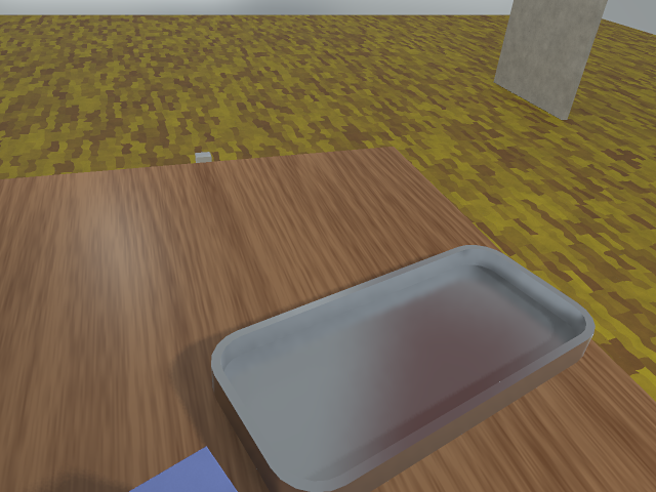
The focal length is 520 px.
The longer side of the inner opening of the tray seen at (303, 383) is 0.301 m.
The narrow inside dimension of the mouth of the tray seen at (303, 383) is 0.138 m.
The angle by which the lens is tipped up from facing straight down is 55 deg.
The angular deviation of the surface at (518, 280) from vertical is 1 deg.
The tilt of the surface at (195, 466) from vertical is 90 deg.
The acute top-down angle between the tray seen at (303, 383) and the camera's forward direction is 54 deg.
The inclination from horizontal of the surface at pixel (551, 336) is 0 deg.
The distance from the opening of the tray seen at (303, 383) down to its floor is 0.020 m.
